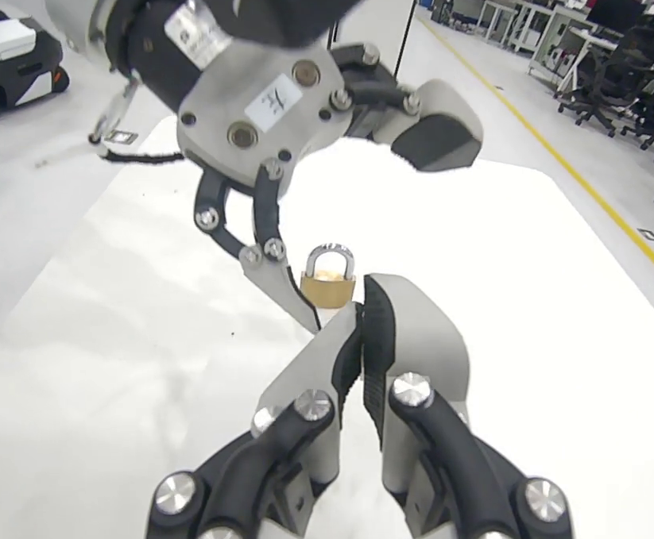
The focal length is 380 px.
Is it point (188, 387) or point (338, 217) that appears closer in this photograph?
point (188, 387)

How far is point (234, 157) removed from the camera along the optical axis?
158mm

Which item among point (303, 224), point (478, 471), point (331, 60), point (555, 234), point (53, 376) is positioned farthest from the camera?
point (555, 234)

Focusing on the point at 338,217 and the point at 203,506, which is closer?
the point at 203,506

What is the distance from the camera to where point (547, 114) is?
377.8 cm

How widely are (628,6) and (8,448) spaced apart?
5335 mm

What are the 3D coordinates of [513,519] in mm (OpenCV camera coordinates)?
(32, 42, 58)

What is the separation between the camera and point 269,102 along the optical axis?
0.159 m

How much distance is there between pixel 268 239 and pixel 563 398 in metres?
0.261

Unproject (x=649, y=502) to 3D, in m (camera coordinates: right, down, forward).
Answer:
(0.214, 0.153, 0.217)

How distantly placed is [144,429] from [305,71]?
214 mm

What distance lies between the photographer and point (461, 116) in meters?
0.179

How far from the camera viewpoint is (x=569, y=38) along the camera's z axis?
424.8cm

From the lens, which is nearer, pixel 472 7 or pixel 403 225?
pixel 403 225

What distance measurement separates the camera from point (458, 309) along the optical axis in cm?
33.8

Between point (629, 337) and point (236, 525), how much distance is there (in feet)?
1.349

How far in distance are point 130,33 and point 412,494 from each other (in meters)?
0.188

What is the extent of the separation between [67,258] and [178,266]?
0.094 meters

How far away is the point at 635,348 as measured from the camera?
12.82 inches

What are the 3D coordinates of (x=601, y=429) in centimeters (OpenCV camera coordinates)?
(20.6, 11.7, 25.7)

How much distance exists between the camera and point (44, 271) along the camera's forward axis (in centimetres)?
31.5

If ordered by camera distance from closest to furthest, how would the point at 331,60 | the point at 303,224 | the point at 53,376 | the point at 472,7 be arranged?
the point at 331,60 → the point at 53,376 → the point at 303,224 → the point at 472,7

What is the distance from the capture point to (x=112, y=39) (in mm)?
156
